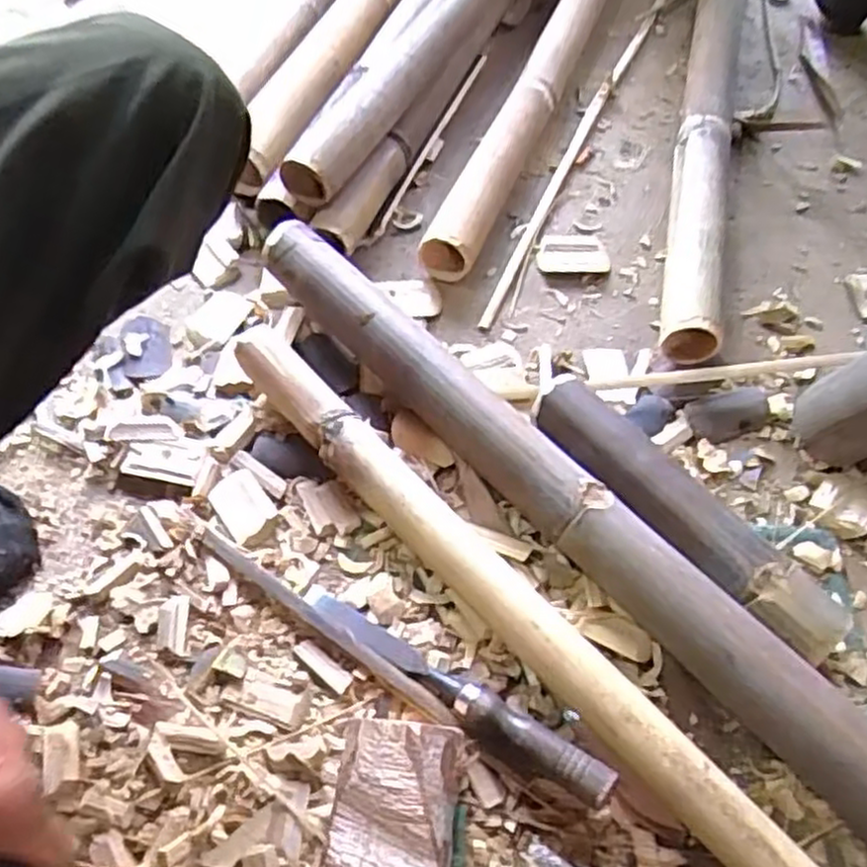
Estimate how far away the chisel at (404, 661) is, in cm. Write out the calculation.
Opposite edges: (204, 541), (610, 799)
Actual size ≈ 32.6 cm
Size in pixels = √((610 - 204)² + (799 - 541)²) = 481 px
Focal length ≈ 740 px
Distance = focal length · actual size / size in pixels = 740 · 32.6 / 481 = 50.2 cm
